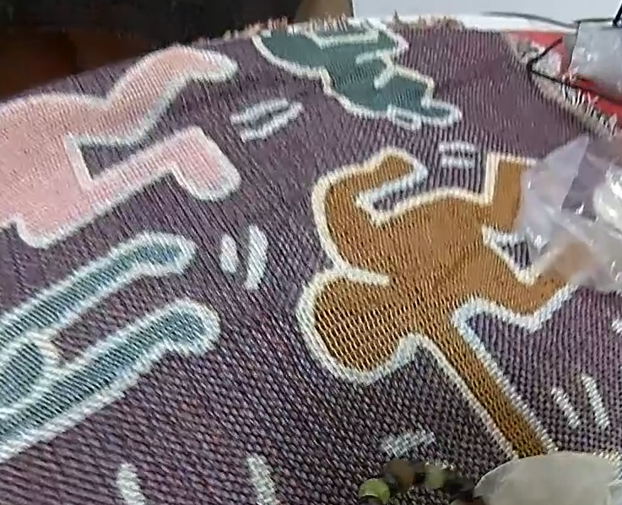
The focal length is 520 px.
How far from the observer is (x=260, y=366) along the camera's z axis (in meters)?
0.189

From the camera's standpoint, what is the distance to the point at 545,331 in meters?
0.212

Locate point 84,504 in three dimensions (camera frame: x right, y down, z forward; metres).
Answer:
(-0.080, 0.080, 0.150)

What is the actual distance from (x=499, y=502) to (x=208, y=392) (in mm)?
112

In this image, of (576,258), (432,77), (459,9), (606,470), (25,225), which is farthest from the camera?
(459,9)

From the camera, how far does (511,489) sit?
160 millimetres

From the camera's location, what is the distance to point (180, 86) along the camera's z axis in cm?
28.3

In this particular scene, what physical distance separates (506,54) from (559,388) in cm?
27.9

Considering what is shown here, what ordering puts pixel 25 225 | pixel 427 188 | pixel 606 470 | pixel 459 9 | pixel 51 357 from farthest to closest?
1. pixel 459 9
2. pixel 427 188
3. pixel 25 225
4. pixel 51 357
5. pixel 606 470

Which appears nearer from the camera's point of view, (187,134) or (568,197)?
(568,197)

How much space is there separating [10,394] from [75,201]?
0.103 meters

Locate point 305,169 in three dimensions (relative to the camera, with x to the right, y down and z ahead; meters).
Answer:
(-0.003, -0.043, 0.262)

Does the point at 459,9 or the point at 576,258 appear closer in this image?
the point at 576,258

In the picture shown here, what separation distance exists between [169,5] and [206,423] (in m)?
0.357

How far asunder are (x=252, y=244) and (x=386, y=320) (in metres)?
0.067

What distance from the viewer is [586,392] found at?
19.3 centimetres

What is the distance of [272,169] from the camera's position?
26.1 centimetres

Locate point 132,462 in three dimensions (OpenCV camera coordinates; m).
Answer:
(-0.063, 0.069, 0.162)

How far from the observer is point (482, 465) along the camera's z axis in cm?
17.0

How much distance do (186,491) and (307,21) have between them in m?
0.409

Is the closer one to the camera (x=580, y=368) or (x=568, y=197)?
(x=580, y=368)

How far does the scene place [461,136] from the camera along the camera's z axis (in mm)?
298

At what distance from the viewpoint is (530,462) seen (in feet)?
0.545
